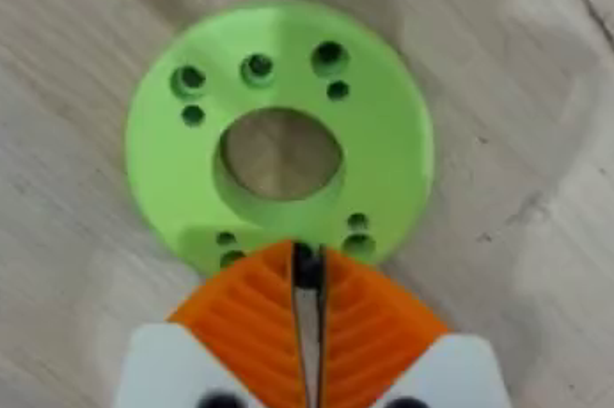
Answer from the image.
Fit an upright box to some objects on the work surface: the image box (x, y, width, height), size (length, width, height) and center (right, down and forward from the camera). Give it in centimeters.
- green plastic ring: [126, 0, 307, 275]; [8.5, 7.1, 3.0]; [-0.9, -2.0, 18.7] cm

